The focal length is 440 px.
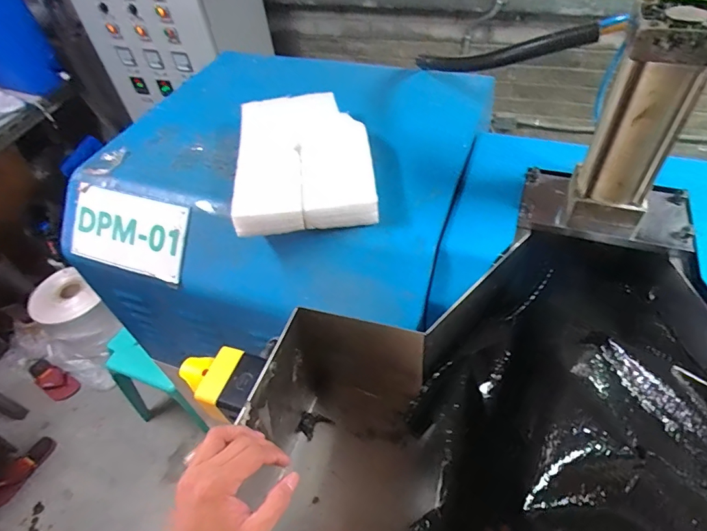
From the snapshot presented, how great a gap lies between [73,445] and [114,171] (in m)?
1.41

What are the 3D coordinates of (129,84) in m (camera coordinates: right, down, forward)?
(-1.027, -0.833, 2.030)

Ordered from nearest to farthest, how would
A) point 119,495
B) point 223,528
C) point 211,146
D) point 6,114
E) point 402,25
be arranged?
point 223,528, point 211,146, point 119,495, point 402,25, point 6,114

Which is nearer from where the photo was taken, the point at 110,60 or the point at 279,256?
the point at 279,256

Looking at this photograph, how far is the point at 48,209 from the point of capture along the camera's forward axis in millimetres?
1837

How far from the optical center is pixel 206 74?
1.02m

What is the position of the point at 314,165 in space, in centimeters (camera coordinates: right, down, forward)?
(-5.8, -15.1, 66.0)

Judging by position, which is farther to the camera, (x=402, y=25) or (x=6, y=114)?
(x=6, y=114)

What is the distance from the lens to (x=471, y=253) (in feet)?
2.01

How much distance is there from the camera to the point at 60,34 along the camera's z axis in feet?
6.32

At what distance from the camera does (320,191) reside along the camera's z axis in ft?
2.03

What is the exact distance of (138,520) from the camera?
153.5 cm

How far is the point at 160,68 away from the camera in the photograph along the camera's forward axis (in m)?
1.92

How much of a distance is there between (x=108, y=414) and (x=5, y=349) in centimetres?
73.9

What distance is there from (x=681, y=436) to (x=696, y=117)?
5.696ft

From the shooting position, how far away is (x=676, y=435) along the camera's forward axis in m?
0.47

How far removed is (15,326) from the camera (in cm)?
211.0

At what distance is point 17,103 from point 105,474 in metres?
1.61

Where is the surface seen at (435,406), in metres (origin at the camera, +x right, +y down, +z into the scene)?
(0.114, 0.193, 0.596)

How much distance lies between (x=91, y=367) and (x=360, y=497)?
1702mm

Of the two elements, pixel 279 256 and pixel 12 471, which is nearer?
pixel 279 256

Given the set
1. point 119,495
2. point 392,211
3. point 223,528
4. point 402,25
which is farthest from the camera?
point 402,25

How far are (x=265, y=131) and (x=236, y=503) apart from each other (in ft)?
1.78
